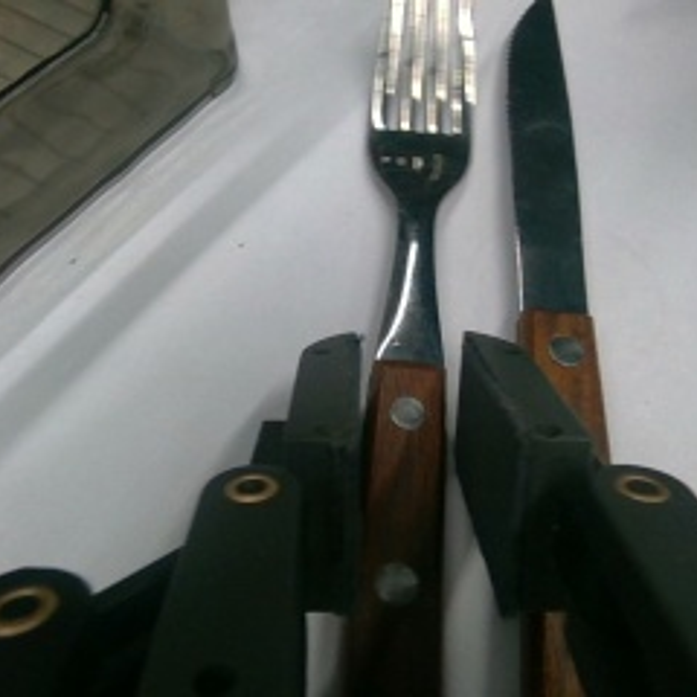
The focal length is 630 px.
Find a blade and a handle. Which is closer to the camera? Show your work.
Blade: pixel (541, 120), depth ≈ 14.1 cm
Handle: pixel (393, 617), depth ≈ 7.9 cm
Depths: 7.9 < 14.1
Closer to the camera: handle
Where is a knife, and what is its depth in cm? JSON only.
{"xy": [556, 341], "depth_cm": 9.7}
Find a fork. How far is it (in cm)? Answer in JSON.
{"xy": [425, 59], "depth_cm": 15.5}
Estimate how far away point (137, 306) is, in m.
0.12
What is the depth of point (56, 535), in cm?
10.2
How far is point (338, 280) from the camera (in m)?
0.13
